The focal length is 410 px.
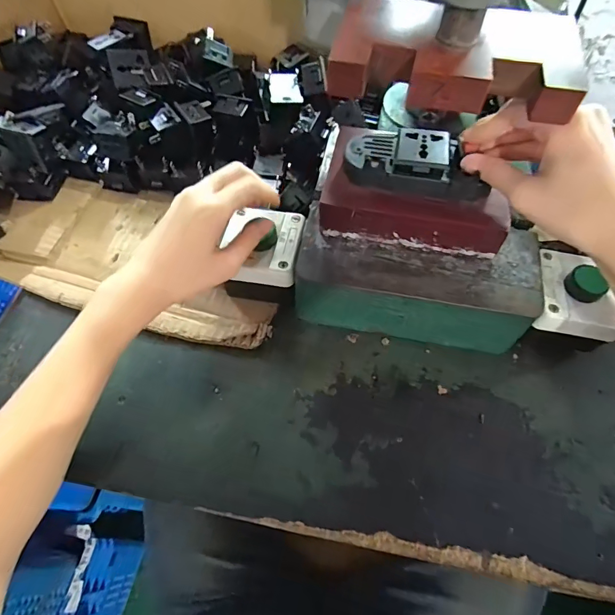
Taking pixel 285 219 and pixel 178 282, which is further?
pixel 285 219

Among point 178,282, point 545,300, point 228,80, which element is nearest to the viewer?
point 178,282

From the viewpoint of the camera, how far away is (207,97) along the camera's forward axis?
17.09 inches

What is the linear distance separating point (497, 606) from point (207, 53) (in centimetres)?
62.6

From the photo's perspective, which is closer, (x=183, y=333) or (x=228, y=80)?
(x=183, y=333)

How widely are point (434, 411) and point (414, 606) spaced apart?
0.733 ft

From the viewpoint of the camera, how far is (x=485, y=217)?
30.8 cm

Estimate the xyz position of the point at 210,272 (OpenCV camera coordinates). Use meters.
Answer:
(-0.070, -0.025, 0.295)

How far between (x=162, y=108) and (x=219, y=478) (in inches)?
13.90

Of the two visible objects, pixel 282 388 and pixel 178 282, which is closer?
pixel 178 282

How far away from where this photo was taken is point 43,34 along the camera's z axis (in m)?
0.44

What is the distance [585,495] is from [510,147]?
26.1 centimetres

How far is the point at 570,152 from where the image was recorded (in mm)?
235

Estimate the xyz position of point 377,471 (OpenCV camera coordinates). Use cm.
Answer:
(5.3, 12.5, 31.0)

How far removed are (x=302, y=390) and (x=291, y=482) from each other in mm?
71

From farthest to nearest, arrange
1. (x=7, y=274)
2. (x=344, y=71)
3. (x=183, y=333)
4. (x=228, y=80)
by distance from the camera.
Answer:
(x=228, y=80) → (x=7, y=274) → (x=183, y=333) → (x=344, y=71)

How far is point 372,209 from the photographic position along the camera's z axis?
313 mm

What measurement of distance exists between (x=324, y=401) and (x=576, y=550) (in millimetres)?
203

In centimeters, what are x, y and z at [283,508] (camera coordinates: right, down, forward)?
(-1.7, 14.7, 29.9)

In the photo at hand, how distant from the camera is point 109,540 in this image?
72.7 cm

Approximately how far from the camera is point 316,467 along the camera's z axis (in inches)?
12.19

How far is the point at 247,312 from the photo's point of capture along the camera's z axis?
0.38 metres

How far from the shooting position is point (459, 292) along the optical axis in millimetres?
315
